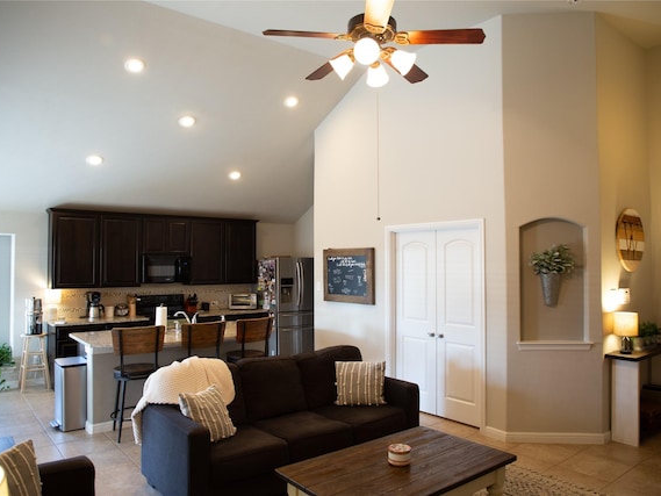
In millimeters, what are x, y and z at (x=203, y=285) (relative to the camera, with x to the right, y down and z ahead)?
(-2002, 588, 8185)

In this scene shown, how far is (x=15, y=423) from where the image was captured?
16.9ft

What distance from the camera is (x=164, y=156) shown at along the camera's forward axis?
640cm

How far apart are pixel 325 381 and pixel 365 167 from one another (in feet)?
8.84

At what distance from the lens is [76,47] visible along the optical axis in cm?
464

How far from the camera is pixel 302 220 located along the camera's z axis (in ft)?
29.8

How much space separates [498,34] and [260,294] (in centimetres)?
528

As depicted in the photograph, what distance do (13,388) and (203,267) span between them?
291 centimetres

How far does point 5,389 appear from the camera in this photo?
649cm

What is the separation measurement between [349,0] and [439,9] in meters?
0.83

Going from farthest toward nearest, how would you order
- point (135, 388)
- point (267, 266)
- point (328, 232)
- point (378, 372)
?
point (267, 266), point (328, 232), point (135, 388), point (378, 372)

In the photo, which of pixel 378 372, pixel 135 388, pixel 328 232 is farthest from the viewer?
pixel 328 232

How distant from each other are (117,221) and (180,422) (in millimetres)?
4756

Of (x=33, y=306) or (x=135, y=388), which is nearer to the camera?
(x=135, y=388)

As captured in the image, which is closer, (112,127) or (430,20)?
(430,20)

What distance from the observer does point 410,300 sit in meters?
5.55

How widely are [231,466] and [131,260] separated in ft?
16.1

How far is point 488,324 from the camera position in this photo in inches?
187

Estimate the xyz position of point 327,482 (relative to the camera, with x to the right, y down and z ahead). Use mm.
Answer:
(-18, 1195, 2629)

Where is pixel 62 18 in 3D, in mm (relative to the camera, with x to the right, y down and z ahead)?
(-2261, -1939, 4375)

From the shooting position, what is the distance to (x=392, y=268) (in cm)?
569

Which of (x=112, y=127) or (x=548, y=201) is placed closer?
(x=548, y=201)

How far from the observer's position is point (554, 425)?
451cm
